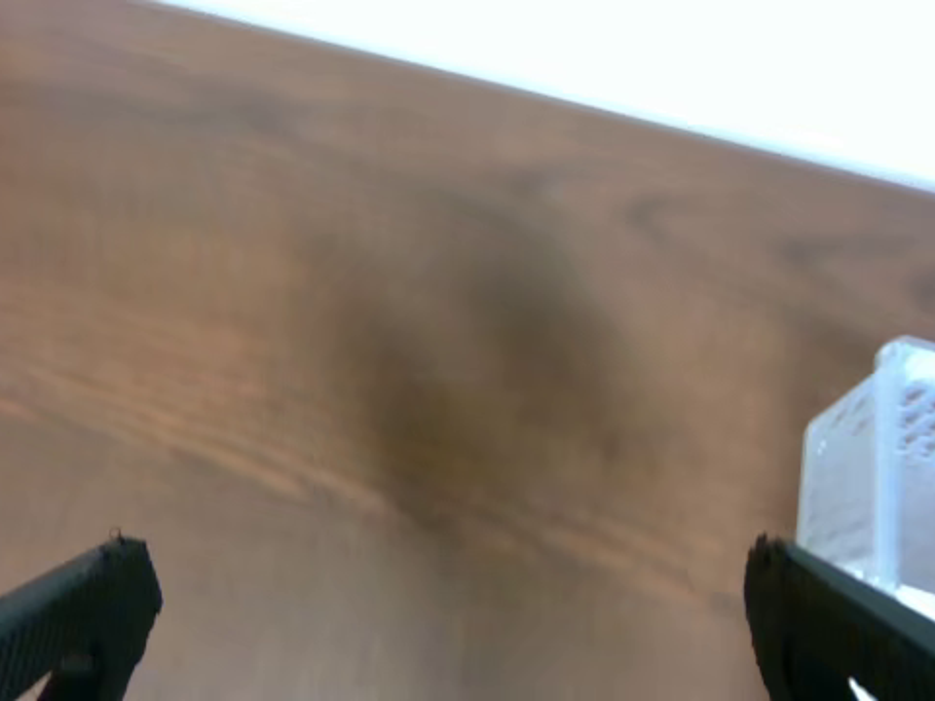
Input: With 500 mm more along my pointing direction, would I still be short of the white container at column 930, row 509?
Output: no
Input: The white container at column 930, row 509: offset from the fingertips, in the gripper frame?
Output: 285 mm right, then 172 mm down, then 219 mm forward
